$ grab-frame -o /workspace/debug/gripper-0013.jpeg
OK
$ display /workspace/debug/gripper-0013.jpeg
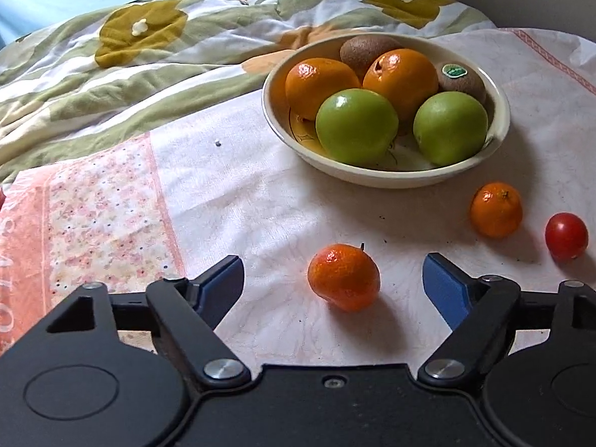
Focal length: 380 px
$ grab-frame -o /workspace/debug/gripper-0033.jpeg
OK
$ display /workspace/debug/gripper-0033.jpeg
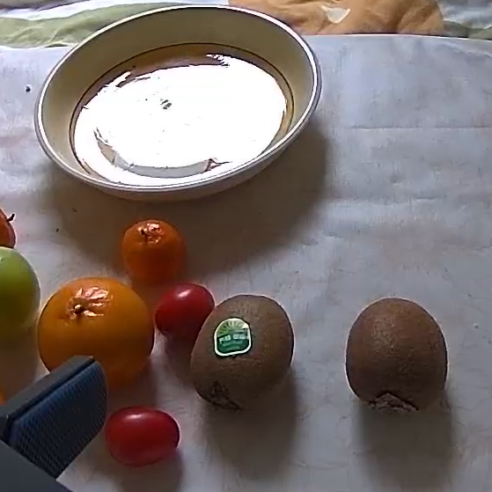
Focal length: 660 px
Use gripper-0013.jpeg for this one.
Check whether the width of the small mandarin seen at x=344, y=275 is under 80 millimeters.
Yes
